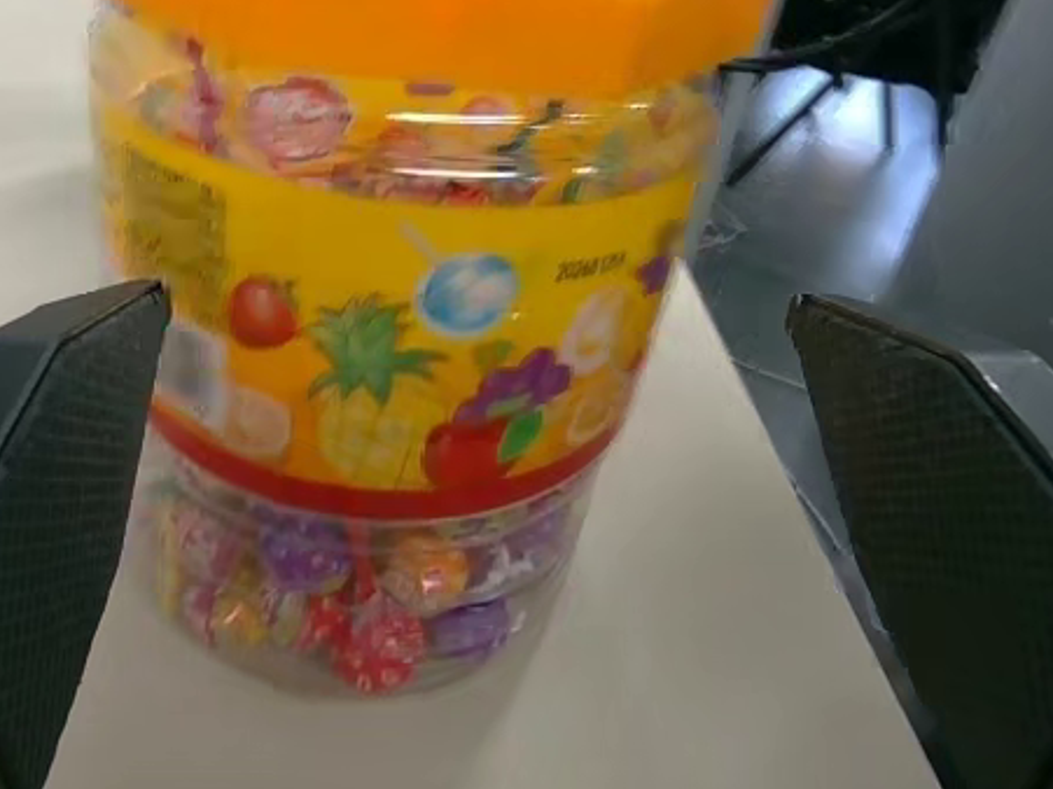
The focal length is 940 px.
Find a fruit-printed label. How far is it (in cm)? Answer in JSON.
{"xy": [379, 355], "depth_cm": 15.9}
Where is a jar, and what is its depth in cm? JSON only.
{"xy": [426, 1], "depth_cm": 13.0}
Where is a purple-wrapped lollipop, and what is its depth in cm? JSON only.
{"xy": [472, 631], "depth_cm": 22.0}
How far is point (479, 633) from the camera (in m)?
0.222
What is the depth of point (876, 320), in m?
0.087
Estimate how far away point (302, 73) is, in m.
0.138
